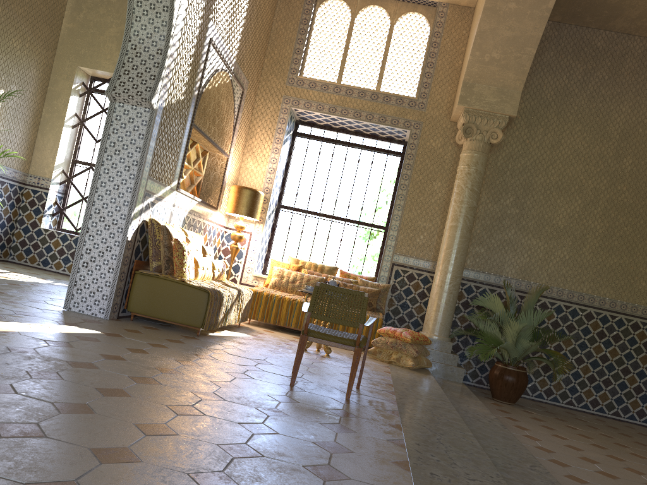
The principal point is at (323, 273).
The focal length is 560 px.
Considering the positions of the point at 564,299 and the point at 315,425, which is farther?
the point at 564,299

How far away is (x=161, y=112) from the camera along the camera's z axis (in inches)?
327

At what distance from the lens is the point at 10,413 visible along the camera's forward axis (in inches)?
138

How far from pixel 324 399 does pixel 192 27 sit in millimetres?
6229

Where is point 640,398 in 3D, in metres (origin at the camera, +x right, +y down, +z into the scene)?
(6.85, 2.69, 12.10)

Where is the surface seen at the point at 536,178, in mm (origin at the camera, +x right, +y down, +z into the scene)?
(4722, -2119, 12426)

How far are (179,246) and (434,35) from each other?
8.07 meters

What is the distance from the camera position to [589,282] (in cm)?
1226

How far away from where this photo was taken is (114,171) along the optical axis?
318 inches

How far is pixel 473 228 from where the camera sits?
41.1 ft

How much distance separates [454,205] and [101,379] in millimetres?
8694

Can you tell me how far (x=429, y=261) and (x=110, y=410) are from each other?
950 centimetres

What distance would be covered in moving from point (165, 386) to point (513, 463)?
11.8 ft

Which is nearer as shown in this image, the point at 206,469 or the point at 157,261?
the point at 206,469

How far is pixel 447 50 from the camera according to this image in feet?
41.6

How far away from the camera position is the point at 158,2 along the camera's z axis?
7.94 metres

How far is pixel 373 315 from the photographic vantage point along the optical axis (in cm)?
1148

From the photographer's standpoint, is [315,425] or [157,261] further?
[157,261]

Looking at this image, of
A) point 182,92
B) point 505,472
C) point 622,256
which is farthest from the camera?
point 622,256

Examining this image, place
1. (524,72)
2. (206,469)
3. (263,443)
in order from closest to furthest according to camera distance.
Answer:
1. (206,469)
2. (263,443)
3. (524,72)

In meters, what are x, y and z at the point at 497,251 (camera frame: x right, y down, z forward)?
(3.88, -0.51, 12.46)

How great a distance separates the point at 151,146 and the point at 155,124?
325 mm

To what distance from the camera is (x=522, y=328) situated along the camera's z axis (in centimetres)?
1089
